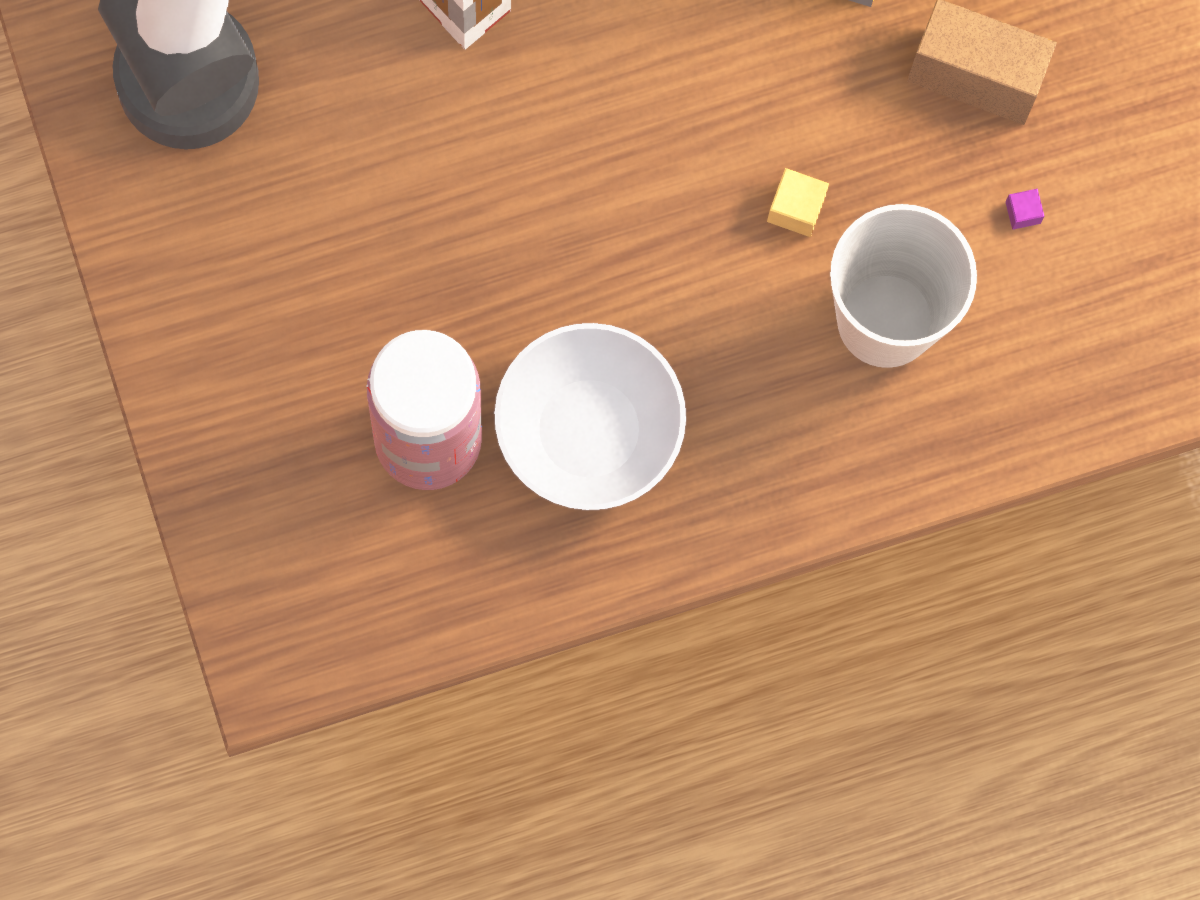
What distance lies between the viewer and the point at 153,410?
7.399 ft

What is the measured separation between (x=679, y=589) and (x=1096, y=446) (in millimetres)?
256

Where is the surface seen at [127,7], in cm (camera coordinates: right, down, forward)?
(-26.3, -24.6, 218.4)

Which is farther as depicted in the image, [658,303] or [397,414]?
[658,303]

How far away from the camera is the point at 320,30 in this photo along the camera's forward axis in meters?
2.306

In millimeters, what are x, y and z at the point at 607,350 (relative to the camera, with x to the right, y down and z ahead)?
(4, -57, 2250)

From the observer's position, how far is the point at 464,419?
212.4 cm

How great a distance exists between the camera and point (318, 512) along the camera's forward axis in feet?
7.365

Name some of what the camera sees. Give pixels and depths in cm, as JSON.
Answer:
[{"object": "box", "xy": [981, 61], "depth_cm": 225.2}, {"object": "jar", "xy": [425, 409], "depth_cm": 210.6}]

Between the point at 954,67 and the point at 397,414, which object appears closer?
the point at 397,414

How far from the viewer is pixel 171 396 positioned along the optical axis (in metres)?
2.257

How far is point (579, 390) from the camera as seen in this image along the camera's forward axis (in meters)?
2.259

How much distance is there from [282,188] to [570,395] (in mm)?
209

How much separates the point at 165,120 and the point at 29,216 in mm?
680

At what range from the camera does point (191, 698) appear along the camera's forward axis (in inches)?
111.77

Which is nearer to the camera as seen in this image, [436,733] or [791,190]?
[791,190]

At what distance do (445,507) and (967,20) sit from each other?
16.15 inches

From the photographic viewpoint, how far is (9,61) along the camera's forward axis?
2.937 meters
